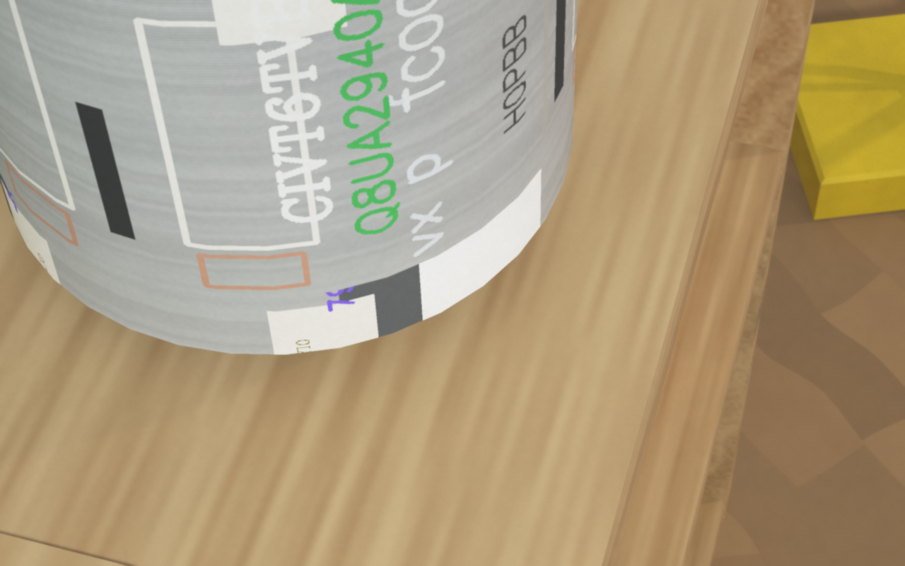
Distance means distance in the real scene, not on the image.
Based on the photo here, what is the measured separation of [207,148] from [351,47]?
0.075 feet

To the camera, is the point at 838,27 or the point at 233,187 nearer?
the point at 233,187

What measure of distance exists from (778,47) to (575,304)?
271 millimetres

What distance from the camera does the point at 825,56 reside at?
0.831m

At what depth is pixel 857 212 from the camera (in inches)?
31.68

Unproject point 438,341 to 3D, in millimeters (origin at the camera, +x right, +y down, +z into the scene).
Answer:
(-2, 8, 259)

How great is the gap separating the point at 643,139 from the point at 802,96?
0.553m

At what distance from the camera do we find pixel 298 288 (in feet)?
0.788

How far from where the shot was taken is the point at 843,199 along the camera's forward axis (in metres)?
0.796

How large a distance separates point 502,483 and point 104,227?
62 millimetres

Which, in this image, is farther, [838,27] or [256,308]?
[838,27]

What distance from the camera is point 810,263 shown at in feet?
2.599

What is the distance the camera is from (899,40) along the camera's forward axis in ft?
2.744

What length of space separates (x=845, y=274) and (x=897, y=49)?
117mm

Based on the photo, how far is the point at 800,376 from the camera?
0.755 meters

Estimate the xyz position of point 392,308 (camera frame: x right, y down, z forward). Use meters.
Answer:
(-0.008, 0.004, 0.249)

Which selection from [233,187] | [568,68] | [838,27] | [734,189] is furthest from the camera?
[838,27]

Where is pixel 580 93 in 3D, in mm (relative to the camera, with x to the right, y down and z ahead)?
(20, -30, 288)

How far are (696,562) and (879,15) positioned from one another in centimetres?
33.0

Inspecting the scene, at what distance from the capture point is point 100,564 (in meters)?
0.238

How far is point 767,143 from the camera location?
544mm

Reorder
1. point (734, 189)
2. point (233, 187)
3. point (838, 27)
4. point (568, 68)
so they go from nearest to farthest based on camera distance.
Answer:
point (233, 187) < point (568, 68) < point (734, 189) < point (838, 27)
